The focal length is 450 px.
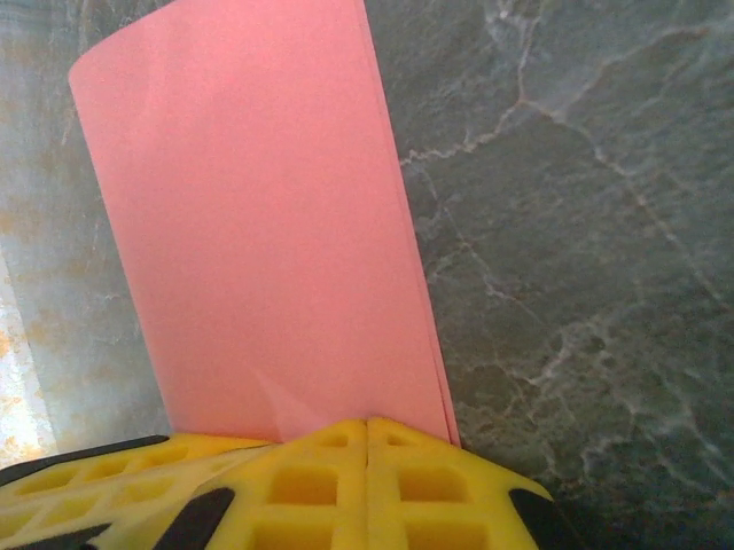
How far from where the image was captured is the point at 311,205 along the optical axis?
9.1 cm

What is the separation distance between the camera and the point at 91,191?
201 mm

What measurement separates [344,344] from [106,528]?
51mm

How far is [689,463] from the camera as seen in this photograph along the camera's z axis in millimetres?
53

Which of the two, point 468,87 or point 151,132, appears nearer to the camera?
point 468,87

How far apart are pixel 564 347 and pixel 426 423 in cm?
3.2

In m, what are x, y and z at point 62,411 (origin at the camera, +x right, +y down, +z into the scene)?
(-0.287, 0.131, 0.413)

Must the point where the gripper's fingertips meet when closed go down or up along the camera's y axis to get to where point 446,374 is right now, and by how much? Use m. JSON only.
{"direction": "up", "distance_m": 0.018}

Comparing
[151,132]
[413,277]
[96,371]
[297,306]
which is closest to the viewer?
[413,277]

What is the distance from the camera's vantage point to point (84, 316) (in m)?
0.263

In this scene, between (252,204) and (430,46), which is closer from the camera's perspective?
(430,46)

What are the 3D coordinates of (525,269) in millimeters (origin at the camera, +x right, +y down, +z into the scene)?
(21, 0, 62)

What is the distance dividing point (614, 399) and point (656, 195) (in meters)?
0.026

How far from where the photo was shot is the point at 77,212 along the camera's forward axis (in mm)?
225

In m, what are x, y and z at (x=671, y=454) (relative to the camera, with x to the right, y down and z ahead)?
(0.036, 0.022, 0.054)

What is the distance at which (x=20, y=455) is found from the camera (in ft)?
1.739

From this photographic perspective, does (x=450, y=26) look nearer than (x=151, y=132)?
Yes

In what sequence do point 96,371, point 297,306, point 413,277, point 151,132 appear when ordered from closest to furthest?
1. point 413,277
2. point 297,306
3. point 151,132
4. point 96,371

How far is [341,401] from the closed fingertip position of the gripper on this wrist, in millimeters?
10

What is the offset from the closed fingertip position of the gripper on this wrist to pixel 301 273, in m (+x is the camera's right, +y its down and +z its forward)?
(-0.016, -0.035, 0.004)

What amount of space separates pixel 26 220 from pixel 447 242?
38.2 cm

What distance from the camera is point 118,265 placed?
19.5 centimetres

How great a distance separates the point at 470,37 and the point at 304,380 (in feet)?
0.254

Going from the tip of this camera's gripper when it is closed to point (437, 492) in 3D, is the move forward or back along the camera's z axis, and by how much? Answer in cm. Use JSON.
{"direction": "back", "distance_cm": 2.1}

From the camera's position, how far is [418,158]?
0.234ft

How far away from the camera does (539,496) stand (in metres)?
0.062

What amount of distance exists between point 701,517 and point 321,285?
0.228 ft
